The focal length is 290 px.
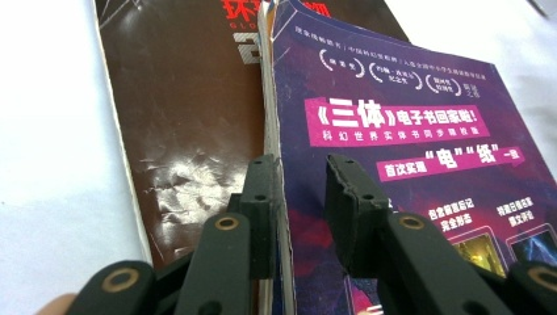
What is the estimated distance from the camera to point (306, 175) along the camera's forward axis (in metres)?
0.099

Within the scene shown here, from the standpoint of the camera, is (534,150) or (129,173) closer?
(129,173)

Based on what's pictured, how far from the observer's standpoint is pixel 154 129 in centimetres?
11.8

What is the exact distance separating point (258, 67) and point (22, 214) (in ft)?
0.382

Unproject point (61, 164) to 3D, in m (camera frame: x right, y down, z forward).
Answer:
(-0.080, 0.002, 0.104)

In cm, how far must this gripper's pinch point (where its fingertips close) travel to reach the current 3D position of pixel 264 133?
3.4

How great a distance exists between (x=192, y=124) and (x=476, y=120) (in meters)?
0.168

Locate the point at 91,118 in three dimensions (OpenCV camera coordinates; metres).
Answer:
(-0.075, -0.016, 0.114)

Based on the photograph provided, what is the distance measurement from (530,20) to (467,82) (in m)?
0.242

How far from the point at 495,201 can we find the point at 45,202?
0.197 metres

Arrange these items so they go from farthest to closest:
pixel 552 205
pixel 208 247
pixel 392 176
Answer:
pixel 552 205, pixel 392 176, pixel 208 247

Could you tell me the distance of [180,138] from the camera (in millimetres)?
121

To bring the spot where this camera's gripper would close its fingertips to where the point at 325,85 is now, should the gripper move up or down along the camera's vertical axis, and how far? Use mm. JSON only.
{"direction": "up", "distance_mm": 41}

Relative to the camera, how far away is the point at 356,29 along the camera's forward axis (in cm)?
17.5

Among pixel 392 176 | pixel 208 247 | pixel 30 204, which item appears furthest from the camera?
pixel 392 176

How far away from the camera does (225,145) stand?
0.127 m

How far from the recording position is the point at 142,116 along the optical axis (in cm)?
11.9

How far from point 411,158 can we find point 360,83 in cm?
4.7

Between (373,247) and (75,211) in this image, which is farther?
(75,211)

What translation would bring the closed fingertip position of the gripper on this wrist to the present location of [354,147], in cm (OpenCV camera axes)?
(2.2, -1.2, 0.6)

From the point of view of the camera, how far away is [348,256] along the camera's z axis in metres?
0.075

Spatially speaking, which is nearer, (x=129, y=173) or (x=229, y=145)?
(x=129, y=173)

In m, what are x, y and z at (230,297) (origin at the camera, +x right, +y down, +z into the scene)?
(-0.008, 0.024, 0.048)

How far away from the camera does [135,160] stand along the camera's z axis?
110 mm

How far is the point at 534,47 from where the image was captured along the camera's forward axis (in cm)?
30.1

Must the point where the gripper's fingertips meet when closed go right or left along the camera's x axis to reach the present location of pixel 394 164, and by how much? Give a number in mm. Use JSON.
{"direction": "right", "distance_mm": 42}

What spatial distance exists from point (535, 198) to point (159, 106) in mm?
206
